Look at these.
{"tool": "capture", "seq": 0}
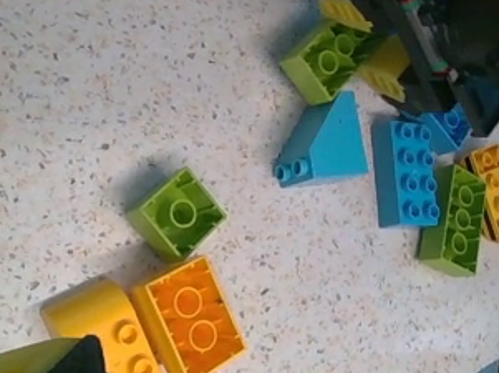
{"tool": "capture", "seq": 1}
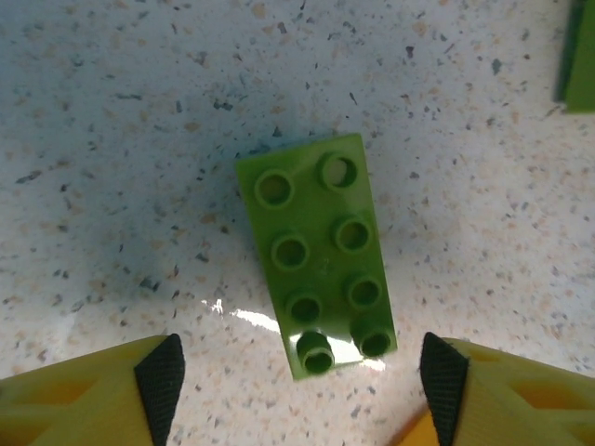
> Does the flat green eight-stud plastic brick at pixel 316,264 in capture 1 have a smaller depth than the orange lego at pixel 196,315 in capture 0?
yes
